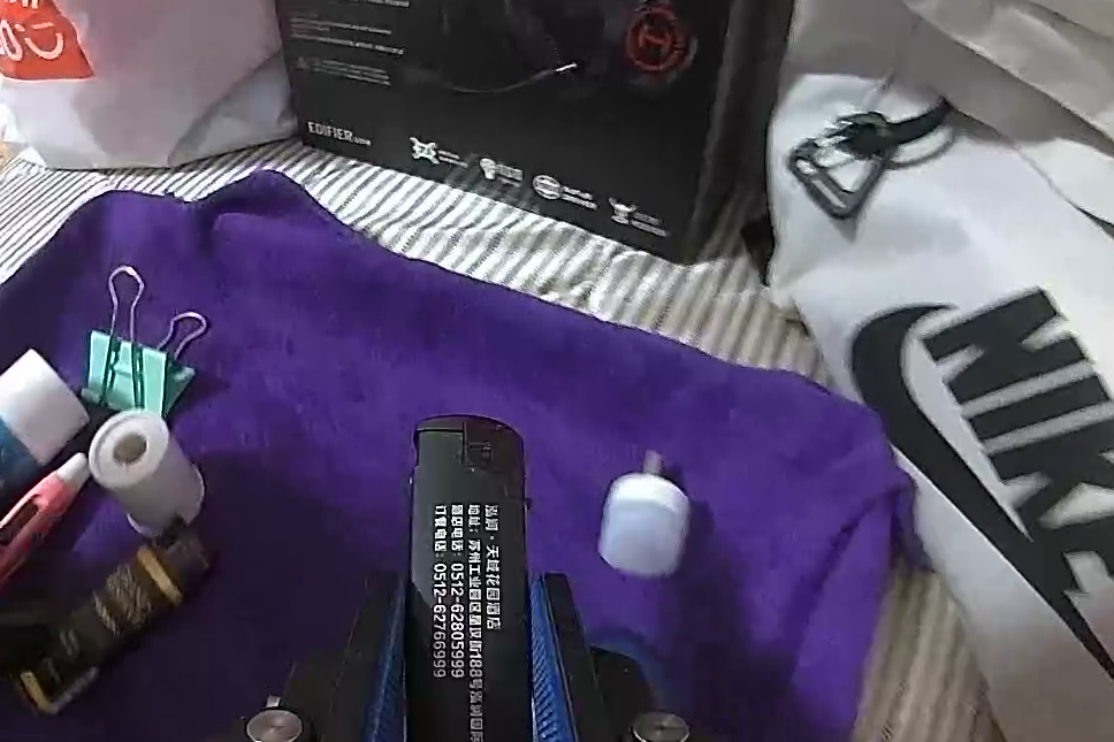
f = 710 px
In image coordinates where x increases rightward, what sign, negative or positive, does the horizontal displacement from the black lighter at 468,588 to the small white cap at 648,511 have?
positive
Reading this image like a line of Arabic text, which would you reach first, the small white cap at 648,511 or the black lighter?
the small white cap
With depth measured from the camera, does `depth(the black lighter) < depth(the small white cap at 648,511)` hold?
yes
If a torch held at the camera lights two identical objects, which ends up lit more weakly, the black lighter or the small white cap at 648,511?
the small white cap
